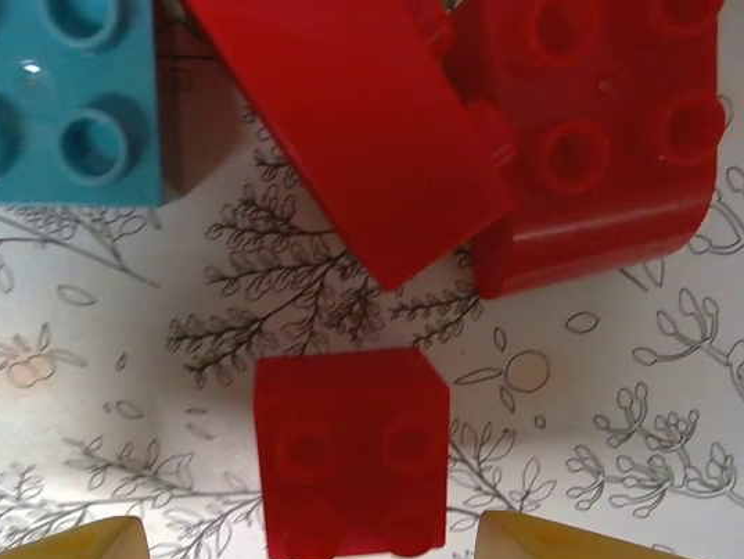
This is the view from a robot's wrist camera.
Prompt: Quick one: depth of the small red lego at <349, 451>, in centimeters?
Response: The camera is 8.6 cm from the small red lego at <349, 451>.

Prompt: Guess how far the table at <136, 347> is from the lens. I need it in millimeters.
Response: 100 mm from the camera.

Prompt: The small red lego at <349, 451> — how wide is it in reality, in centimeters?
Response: Approximately 3.1 cm.

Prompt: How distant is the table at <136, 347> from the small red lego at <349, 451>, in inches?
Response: Roughly 1.7 in in a straight line.

